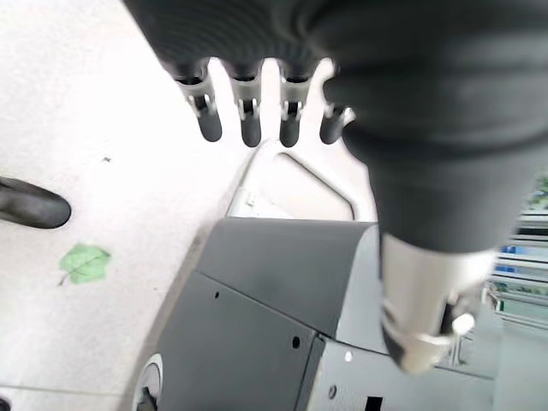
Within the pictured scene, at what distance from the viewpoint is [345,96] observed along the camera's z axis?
6.2cm

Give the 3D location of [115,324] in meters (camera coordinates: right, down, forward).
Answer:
(-0.311, 0.197, 0.510)

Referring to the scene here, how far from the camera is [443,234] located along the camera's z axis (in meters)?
0.06

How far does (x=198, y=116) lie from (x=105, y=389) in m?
0.58

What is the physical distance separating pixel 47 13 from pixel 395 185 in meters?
0.70

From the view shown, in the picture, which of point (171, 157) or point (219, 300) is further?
point (171, 157)

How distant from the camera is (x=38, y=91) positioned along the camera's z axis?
460mm

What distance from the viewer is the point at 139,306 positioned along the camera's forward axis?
537 millimetres

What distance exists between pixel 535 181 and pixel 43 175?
0.62 m

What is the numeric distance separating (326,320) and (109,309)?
1.473 ft

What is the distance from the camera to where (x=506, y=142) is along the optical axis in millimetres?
50

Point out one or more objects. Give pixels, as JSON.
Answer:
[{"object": "dark ribbed cover", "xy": [412, 112]}]

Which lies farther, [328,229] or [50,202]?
[50,202]

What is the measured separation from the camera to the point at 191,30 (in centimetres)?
6.9

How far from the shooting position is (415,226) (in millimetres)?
66

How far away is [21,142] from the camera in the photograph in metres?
0.45

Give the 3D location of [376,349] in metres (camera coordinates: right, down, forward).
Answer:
(0.100, 0.134, 0.280)

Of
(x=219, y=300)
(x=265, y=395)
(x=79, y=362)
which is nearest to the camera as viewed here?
(x=265, y=395)
